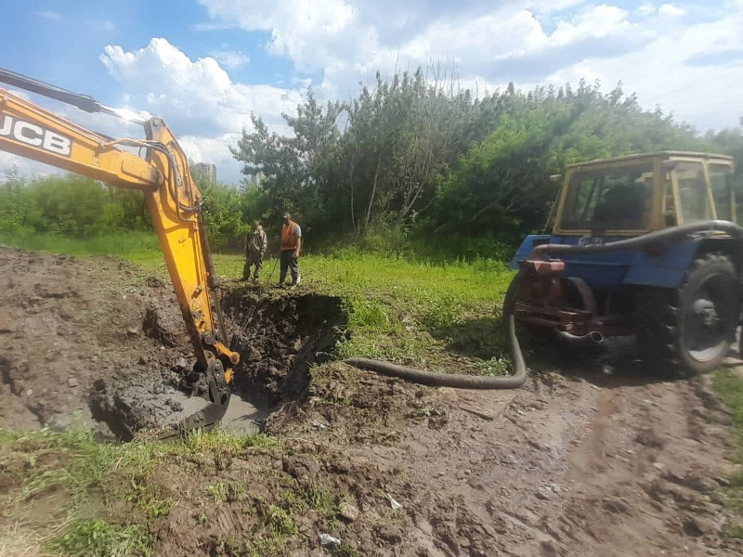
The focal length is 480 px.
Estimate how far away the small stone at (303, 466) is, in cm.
326.4
